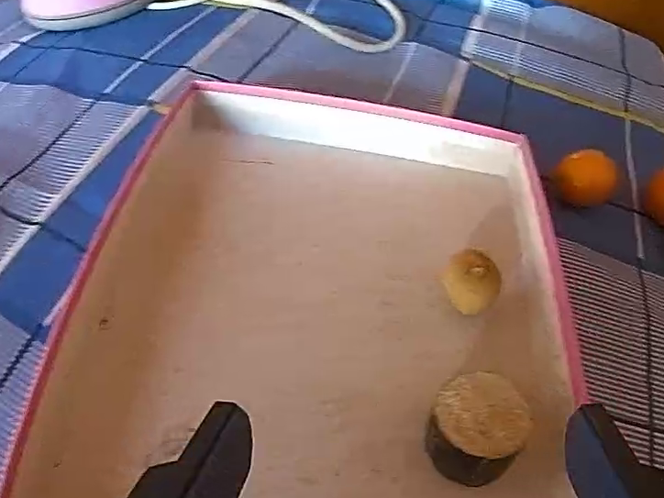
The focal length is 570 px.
Tell me how wide the small pale yellow round fruit near 470,277 is. About 24 mm.
